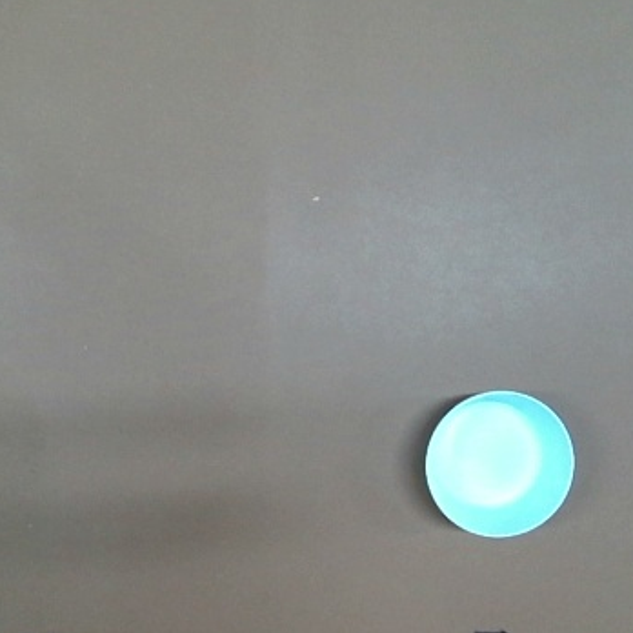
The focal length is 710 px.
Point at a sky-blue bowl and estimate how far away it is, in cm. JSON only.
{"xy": [499, 462], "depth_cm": 60.0}
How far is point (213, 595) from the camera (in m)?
0.617
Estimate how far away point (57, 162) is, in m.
0.589
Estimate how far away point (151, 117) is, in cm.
58.5
